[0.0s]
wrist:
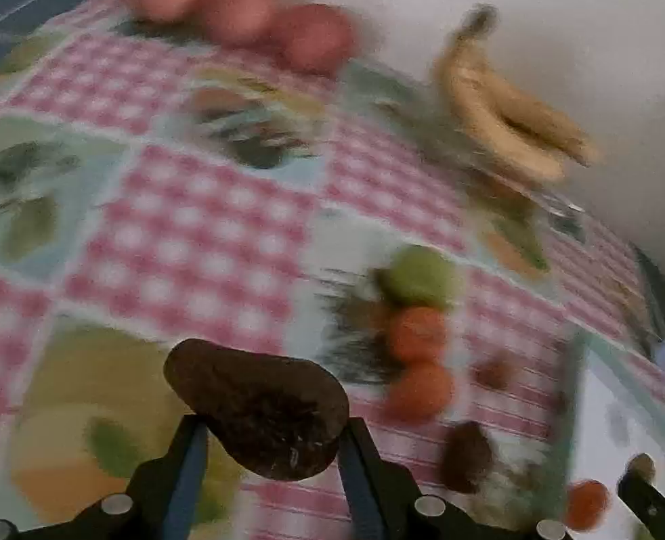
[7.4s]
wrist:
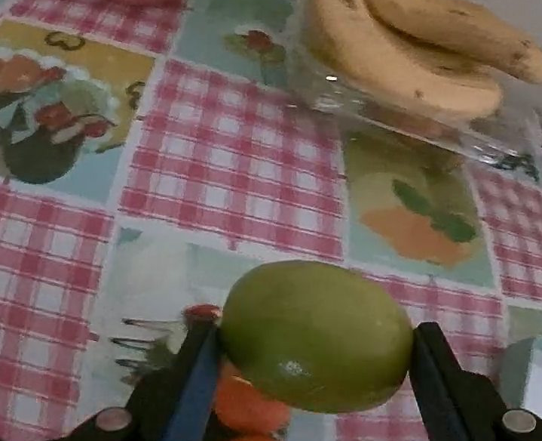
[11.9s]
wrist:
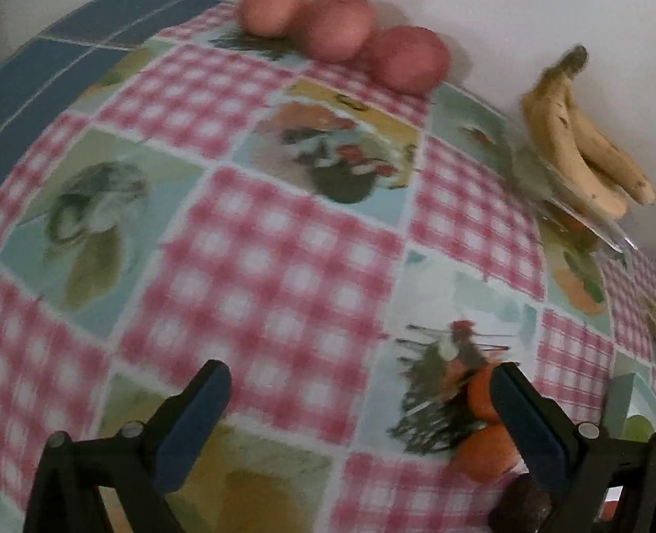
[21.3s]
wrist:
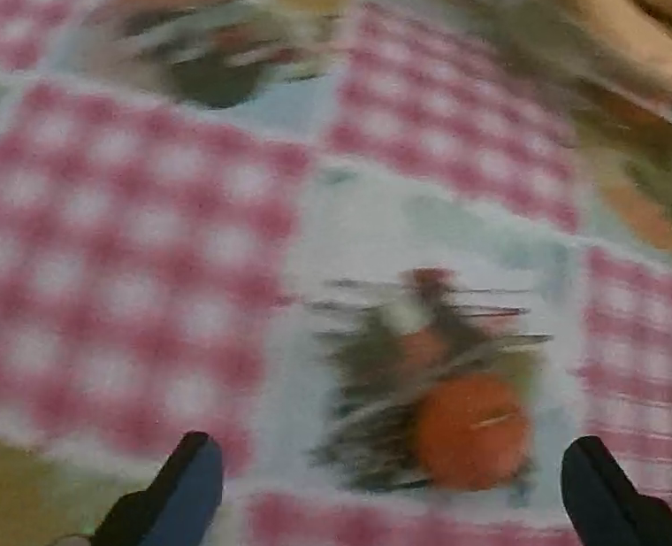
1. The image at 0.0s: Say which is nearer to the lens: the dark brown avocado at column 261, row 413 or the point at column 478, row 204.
dark brown avocado at column 261, row 413
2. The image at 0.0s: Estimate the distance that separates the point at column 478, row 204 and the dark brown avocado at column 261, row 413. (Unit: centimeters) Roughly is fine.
32
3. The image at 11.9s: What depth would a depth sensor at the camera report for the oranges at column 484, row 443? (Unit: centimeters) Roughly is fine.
13
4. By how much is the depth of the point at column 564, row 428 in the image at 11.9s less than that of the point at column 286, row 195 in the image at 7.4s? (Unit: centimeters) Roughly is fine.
21
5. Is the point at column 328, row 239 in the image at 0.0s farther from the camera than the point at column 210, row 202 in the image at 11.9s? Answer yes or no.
Yes.
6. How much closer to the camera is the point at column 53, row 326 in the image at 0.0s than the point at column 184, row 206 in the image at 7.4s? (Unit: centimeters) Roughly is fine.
7
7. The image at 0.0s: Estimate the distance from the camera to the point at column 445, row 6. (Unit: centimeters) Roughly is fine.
38
